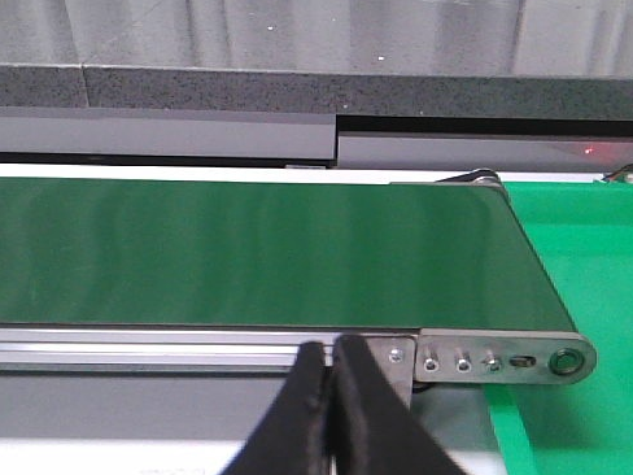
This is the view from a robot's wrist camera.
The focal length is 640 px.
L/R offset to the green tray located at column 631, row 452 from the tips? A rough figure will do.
right by 15 cm
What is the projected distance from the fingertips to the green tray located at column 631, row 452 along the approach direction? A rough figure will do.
16 cm
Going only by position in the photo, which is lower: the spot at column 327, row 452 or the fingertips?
the spot at column 327, row 452
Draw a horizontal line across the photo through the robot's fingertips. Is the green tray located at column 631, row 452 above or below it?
below
